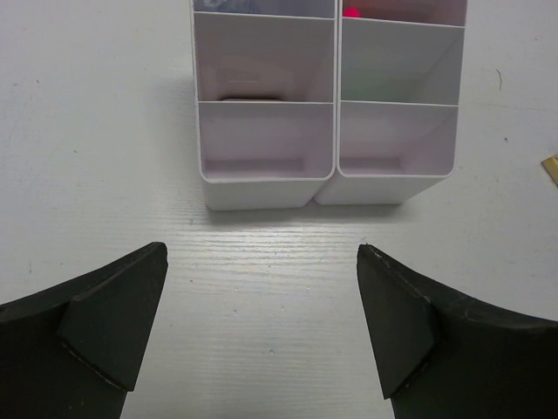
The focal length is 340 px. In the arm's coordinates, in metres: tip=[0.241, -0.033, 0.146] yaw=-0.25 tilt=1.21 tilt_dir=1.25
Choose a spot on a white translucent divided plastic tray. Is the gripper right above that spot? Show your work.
White translucent divided plastic tray: at (310, 113)
Spot straight below the gripper: (237, 286)
Error right in the image ≈ 0.041 m
Error up in the image ≈ 0.110 m
Image right, in the arm's axes = (cos(yaw), sin(yaw)) = (cos(-0.25), sin(-0.25)) = (0.969, -0.247)
Image up, in the arm's axes = (-sin(yaw), cos(yaw)) = (0.247, 0.969)
Move = error right × image right + error up × image up = 0.041 × (0.969, -0.247) + 0.110 × (0.247, 0.969) = (0.067, 0.096) m
Target = tip + move = (0.241, -0.033) + (0.067, 0.096) = (0.308, 0.063) m
Length of the move = √(0.067² + 0.096²) = 0.117 m
Lined up (within 0.02 m)? 0.117 ≥ 0.02, so no
